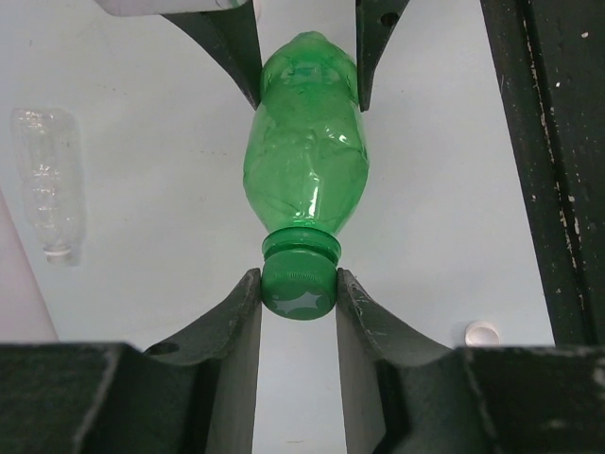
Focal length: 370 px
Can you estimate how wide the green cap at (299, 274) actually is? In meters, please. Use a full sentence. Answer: The real-world width of the green cap at (299, 274) is close to 0.028 m.
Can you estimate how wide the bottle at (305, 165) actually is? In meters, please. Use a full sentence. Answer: The real-world width of the bottle at (305, 165) is close to 0.056 m.
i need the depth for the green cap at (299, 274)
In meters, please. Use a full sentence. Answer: Measured from the camera, the green cap at (299, 274) is 0.134 m away.
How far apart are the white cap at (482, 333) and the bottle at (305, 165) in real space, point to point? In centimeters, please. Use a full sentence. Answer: The straight-line distance between the white cap at (482, 333) and the bottle at (305, 165) is 29.8 cm.
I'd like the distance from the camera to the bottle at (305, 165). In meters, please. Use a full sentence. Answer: The bottle at (305, 165) appears at a camera distance of 0.157 m.
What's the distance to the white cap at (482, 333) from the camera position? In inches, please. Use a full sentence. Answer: From the viewpoint of this photo, the white cap at (482, 333) is 14.2 in away.
